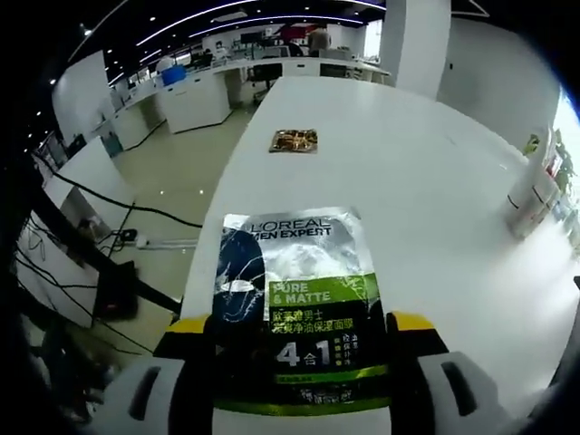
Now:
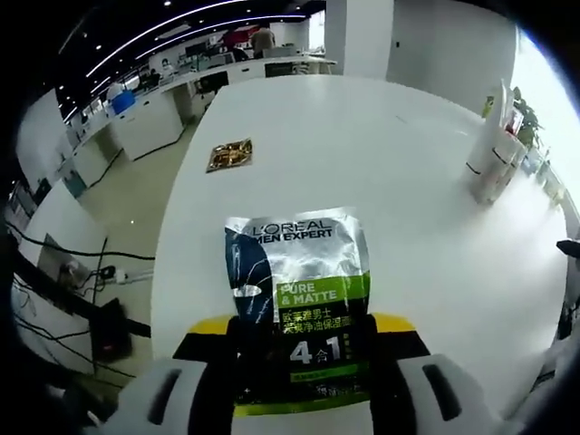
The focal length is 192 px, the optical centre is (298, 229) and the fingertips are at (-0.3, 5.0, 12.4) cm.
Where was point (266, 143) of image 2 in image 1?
[326, 137]
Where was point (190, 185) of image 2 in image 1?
[250, 162]
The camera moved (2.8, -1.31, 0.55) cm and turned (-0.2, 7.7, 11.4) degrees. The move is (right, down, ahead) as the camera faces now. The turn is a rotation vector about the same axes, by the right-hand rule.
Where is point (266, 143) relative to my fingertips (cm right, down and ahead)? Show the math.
In image 1: (326, 137)
Lens distortion: too large to triangulate
Depth ≈ 25.4 cm
Right of the camera ≈ -4.5 cm
Down from the camera ≈ -12.3 cm
From the fingertips = (right, down, depth) - fingertips = (-4.5, -12.3, 25.4) - (-0.3, 5.0, 12.4) = (-4.2, -17.3, 13.0) cm
Between the fingers? no
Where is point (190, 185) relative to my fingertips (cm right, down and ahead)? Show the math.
In image 1: (250, 162)
Lens distortion: too large to triangulate
Depth ≈ 20.7 cm
Right of the camera ≈ -13.4 cm
Down from the camera ≈ -5.4 cm
From the fingertips = (right, down, depth) - fingertips = (-13.4, -5.4, 20.7) - (-0.3, 5.0, 12.4) = (-13.1, -10.4, 8.3) cm
Between the fingers? no
